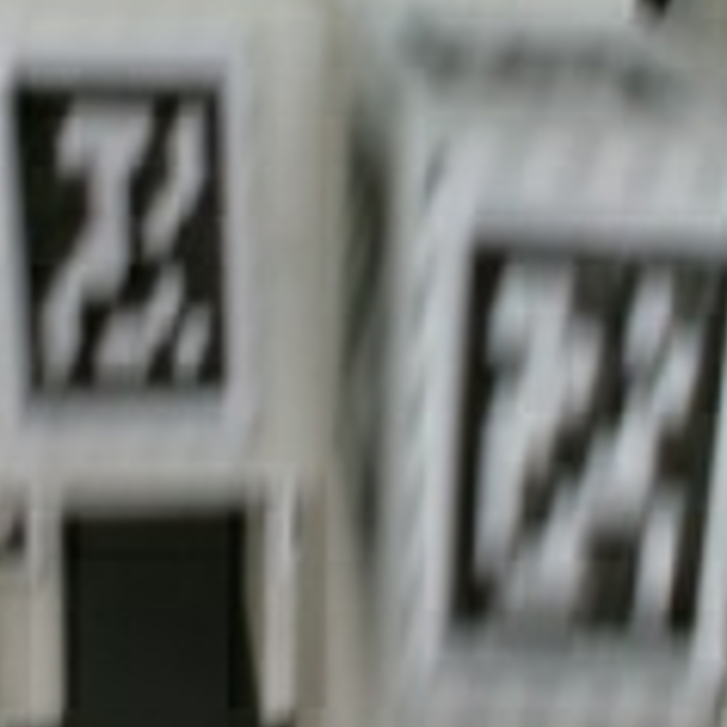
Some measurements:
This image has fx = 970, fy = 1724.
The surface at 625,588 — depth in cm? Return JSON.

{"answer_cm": 7.2}

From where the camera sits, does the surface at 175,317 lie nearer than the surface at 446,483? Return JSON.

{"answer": false}

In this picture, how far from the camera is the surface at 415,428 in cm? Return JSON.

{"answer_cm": 6.8}

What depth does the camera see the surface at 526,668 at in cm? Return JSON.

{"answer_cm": 7.2}

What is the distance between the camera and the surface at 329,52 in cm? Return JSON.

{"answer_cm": 9.1}

